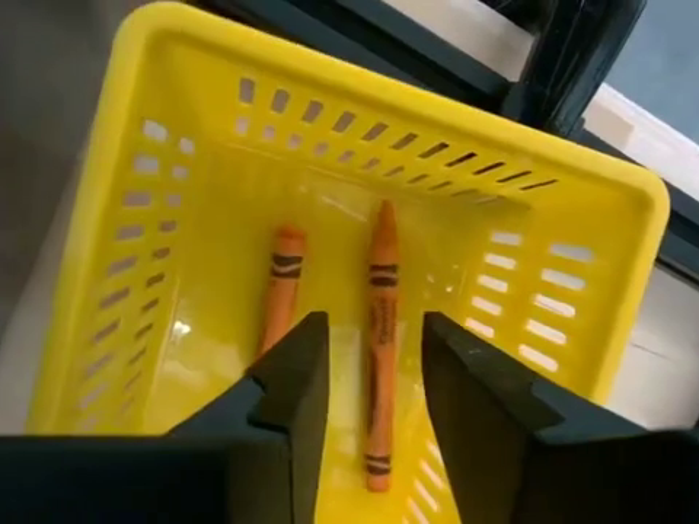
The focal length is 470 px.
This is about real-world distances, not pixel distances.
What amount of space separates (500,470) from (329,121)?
0.077 m

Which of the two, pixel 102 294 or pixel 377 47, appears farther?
pixel 377 47

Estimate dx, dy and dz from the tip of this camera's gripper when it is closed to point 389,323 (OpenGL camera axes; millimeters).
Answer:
(4, -1, -38)

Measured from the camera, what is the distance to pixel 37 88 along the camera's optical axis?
0.405ft

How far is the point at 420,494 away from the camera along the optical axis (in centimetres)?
15.5

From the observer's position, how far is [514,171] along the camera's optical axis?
0.113 metres

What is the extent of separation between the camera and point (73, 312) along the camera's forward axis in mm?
80

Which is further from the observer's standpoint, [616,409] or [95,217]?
[616,409]

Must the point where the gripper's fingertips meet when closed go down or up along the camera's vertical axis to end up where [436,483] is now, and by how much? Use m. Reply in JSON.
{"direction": "down", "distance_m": 0.052}

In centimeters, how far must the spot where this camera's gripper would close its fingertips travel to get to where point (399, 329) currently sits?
4.6

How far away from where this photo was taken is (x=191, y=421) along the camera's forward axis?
0.060 meters

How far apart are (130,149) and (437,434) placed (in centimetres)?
8.0

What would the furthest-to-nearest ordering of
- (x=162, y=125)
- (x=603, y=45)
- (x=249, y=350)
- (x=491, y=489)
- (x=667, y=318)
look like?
(x=667, y=318) > (x=249, y=350) > (x=603, y=45) > (x=162, y=125) > (x=491, y=489)

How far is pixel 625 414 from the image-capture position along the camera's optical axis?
184 millimetres

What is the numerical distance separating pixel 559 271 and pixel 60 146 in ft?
0.458

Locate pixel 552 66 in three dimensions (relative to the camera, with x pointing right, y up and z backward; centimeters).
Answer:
(5.4, 5.2, -12.6)

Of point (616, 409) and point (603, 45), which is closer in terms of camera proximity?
point (603, 45)

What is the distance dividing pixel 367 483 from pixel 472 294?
0.071 m

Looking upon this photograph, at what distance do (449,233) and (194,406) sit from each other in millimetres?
96

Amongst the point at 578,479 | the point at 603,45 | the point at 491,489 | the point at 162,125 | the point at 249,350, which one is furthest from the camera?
the point at 249,350

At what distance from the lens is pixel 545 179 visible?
11.4cm

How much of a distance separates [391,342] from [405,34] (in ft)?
0.296

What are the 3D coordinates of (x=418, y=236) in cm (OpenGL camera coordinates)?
(2.2, 0.8, -15.2)

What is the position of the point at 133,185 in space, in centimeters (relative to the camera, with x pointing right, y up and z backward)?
(-4.2, 1.5, -9.1)

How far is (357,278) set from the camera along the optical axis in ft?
0.491

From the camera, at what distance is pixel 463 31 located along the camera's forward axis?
0.475 ft

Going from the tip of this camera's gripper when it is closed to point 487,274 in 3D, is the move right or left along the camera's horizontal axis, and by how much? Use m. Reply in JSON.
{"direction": "right", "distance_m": 0.035}
